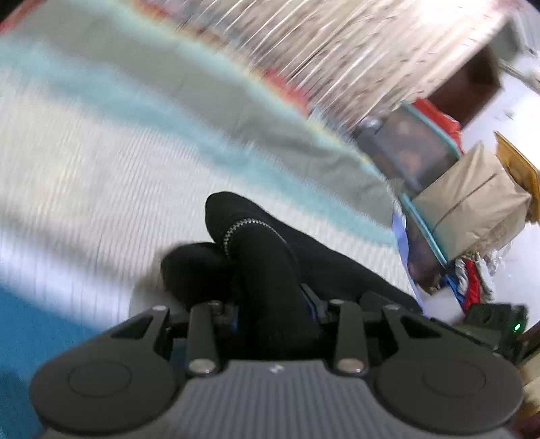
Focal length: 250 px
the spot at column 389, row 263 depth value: 28.3 in.
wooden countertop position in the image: No wooden countertop visible.
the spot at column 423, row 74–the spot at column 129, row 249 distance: 64.6 in.
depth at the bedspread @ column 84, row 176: 9.0 in.
